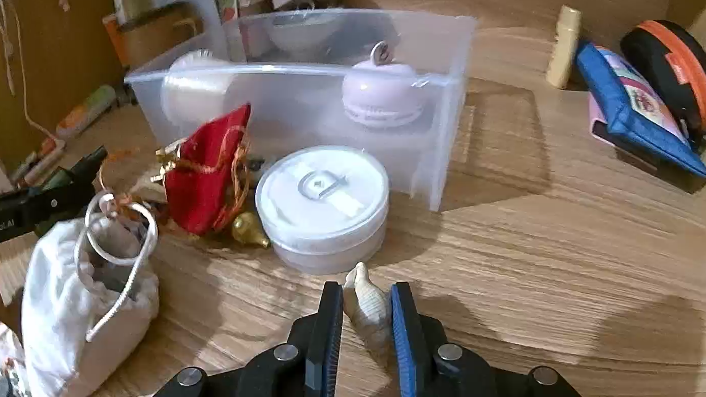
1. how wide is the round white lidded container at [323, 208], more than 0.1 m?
No.
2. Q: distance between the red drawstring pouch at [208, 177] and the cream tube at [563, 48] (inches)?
14 in.
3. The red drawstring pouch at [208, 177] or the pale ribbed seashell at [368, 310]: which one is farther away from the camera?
The red drawstring pouch.
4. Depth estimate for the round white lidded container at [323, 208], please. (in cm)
14 cm.
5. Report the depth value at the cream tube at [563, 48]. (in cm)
26 cm.
